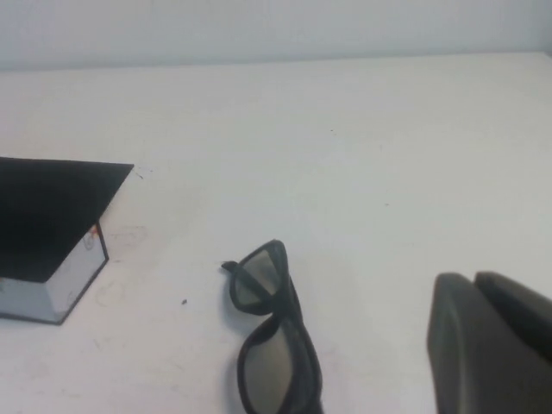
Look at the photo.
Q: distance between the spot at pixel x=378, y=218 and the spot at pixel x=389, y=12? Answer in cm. Roughly 41.8 cm.
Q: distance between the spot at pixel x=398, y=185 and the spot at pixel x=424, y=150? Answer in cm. Roughly 7.7 cm.
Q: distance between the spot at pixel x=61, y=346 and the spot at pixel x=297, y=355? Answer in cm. Roughly 14.4 cm.
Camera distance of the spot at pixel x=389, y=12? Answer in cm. Roughly 71.7 cm.
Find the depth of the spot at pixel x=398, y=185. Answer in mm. Depth: 456 mm.
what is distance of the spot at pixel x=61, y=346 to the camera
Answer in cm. 31.5 cm, roughly.
